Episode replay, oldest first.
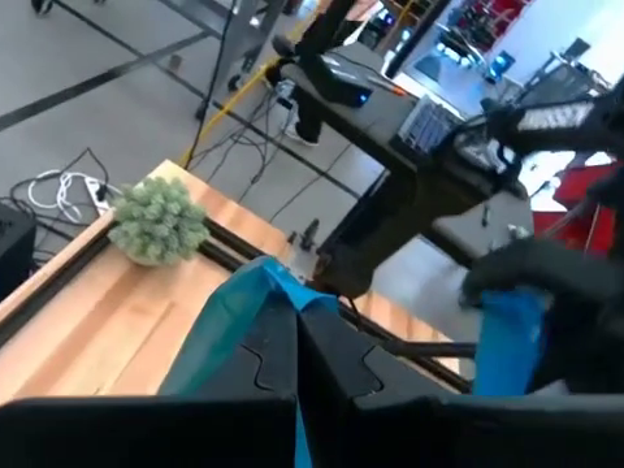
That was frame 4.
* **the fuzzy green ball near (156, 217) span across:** 147 mm
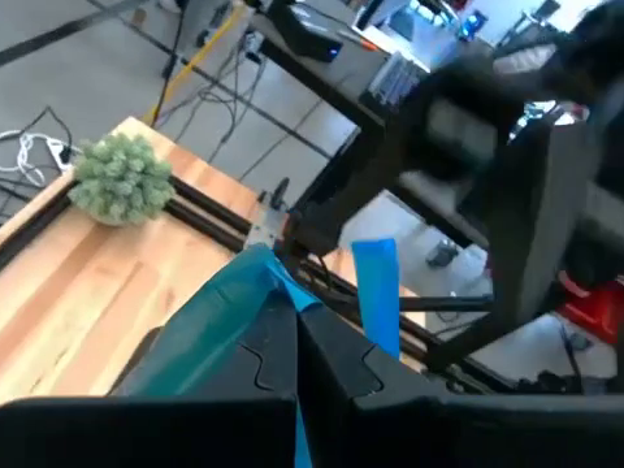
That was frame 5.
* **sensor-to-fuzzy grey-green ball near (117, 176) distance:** 592 mm
